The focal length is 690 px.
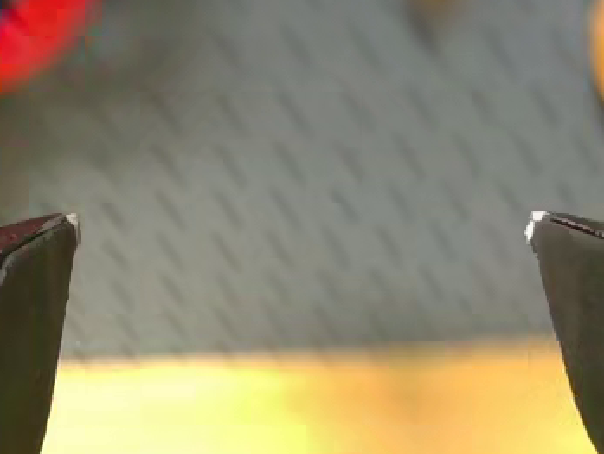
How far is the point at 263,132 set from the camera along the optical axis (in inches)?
9.70

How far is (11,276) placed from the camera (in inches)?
3.00

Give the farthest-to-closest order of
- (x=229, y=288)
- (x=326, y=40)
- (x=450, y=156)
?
1. (x=229, y=288)
2. (x=450, y=156)
3. (x=326, y=40)

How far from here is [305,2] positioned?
21.4 cm

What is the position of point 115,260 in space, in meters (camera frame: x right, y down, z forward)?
(-0.078, 0.014, 0.283)

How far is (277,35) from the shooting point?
0.221 metres

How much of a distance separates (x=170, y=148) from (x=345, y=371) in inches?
6.25

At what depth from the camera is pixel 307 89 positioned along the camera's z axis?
0.236m

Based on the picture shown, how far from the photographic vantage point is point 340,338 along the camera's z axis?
0.332 m

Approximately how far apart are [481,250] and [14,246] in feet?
0.804

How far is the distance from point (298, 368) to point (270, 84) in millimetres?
162

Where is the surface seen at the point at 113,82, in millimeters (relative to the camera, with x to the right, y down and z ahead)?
(-64, -49, 226)

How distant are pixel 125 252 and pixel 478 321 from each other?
16.7cm

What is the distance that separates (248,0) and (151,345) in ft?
0.581

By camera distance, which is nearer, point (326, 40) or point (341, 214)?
point (326, 40)

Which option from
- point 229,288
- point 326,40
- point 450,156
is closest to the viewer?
point 326,40

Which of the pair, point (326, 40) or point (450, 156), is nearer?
point (326, 40)

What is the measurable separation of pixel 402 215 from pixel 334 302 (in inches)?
2.22

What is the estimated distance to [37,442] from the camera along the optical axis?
0.087 meters

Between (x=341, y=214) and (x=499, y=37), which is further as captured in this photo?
(x=341, y=214)

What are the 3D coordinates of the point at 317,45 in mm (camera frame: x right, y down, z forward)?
(5, -60, 225)

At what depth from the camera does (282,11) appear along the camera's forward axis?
21.6cm

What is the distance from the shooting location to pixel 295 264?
29.5 cm
